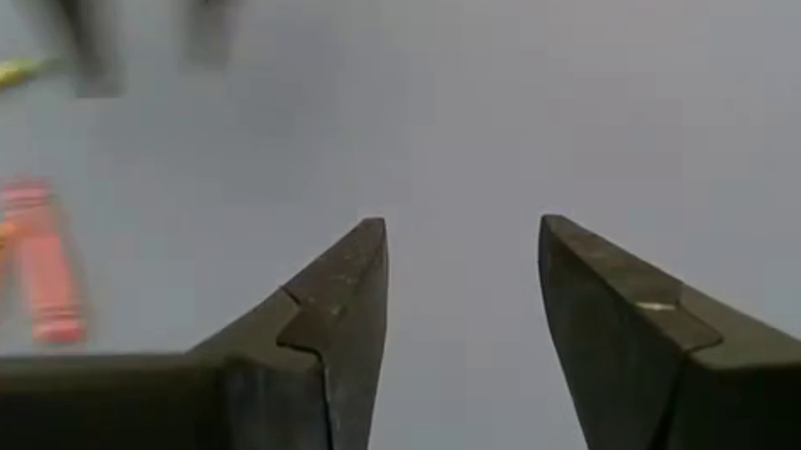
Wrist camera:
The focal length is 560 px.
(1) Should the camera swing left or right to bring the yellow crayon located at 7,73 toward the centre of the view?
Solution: left
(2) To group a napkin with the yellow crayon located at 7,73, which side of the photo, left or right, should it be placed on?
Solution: left
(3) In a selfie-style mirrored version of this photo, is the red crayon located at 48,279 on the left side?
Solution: no
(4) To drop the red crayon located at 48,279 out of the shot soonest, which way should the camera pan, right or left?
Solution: right
